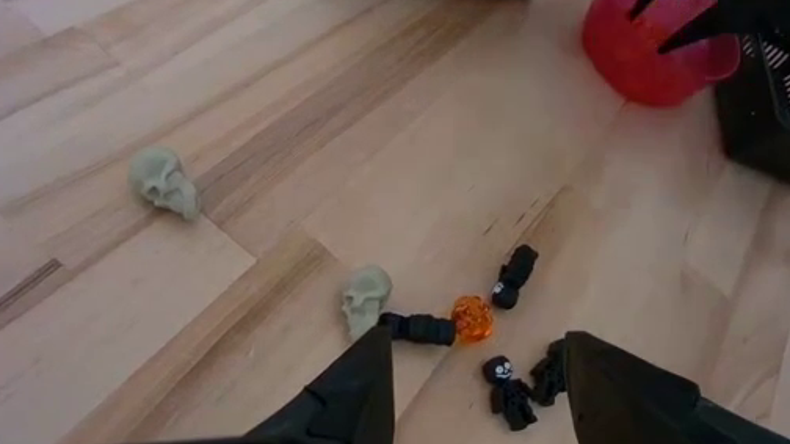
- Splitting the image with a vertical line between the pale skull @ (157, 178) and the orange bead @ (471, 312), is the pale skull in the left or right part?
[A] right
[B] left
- B
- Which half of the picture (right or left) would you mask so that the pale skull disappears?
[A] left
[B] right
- A
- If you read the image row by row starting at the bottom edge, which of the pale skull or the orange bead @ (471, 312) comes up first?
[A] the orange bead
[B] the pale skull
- A
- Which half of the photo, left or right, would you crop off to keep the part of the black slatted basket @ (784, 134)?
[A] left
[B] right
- A
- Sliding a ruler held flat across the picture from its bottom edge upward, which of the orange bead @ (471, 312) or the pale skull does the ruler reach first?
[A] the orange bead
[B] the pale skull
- A
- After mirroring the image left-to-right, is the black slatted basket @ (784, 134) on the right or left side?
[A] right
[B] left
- B
